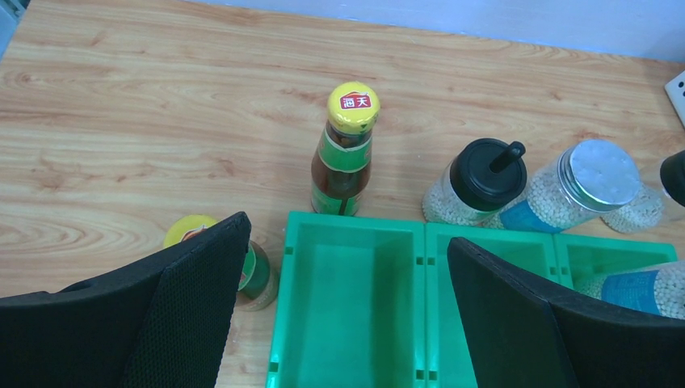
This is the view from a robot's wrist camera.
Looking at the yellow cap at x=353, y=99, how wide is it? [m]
approximately 0.031 meters
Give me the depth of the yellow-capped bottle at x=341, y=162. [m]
approximately 0.255 meters
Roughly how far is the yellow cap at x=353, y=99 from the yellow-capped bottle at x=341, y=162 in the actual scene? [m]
approximately 0.053 meters
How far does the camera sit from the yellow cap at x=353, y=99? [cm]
approximately 21.6 centimeters
